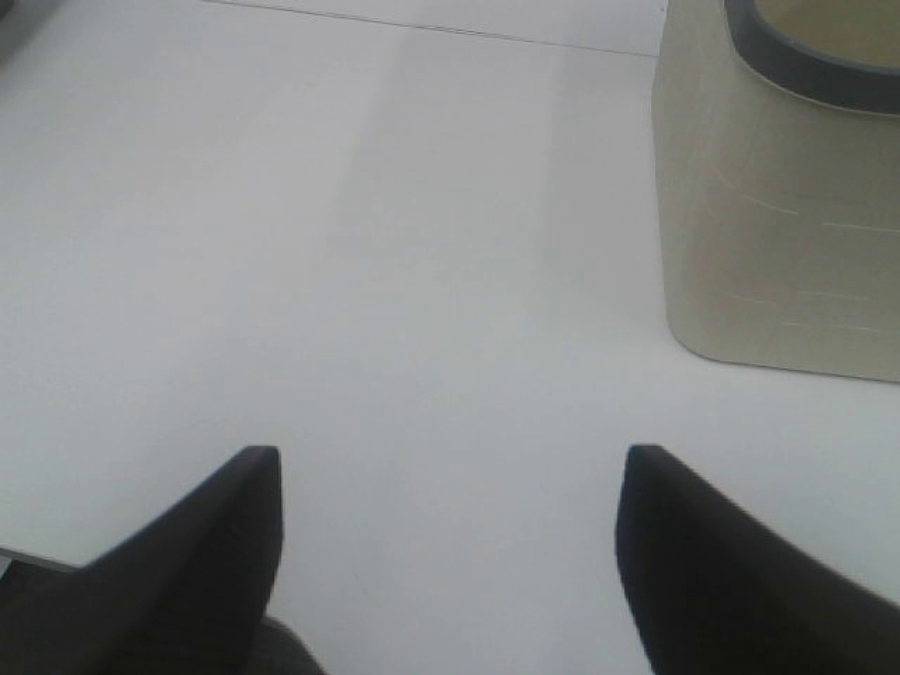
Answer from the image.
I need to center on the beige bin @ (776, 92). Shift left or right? right
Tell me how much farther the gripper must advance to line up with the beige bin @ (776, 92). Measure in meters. approx. 0.201 m
